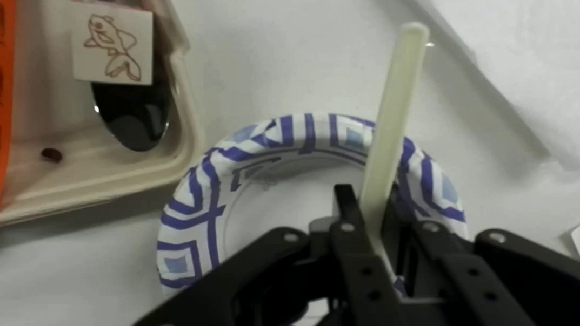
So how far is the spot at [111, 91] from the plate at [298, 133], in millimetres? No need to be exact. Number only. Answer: 85
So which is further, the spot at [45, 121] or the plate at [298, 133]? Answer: spot at [45, 121]
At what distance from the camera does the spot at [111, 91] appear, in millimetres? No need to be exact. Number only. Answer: 177
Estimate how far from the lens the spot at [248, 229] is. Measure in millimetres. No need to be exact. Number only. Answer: 220
